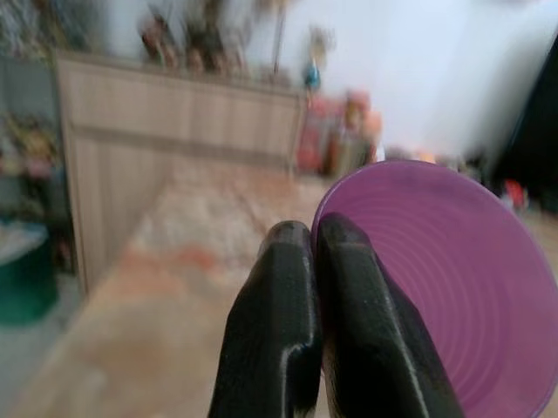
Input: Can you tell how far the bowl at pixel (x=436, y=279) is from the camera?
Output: Approximately 0.128 m
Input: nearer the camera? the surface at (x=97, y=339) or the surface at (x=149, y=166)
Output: The surface at (x=97, y=339)
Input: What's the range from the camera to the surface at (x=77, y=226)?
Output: Approximately 0.946 m
